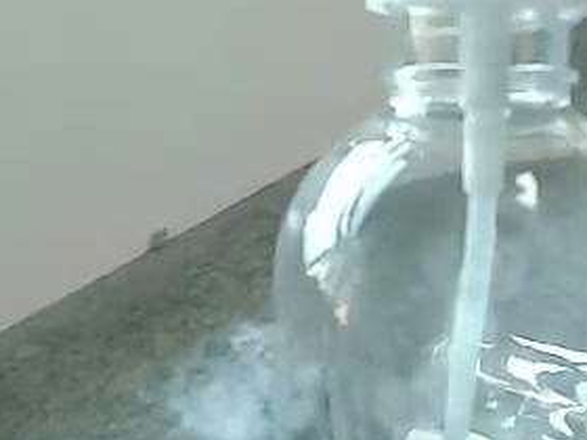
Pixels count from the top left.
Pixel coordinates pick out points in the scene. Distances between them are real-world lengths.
Determine the distance from pixel 537,13 to pixel 139,95.
41.5cm
How far into the scene is pixel 514,24, counting from the camera?
9.7cm
From the viewpoint of this shot, is pixel 166,82 under 80cm away?
yes
depth from camera for pixel 537,13
9.7cm
what depth is pixel 19,24 at
45.8cm
Tell me the distance from the camera to pixel 416,164.
9.6cm
Using depth, how far is pixel 181,386 from pixel 19,24?
19.1cm
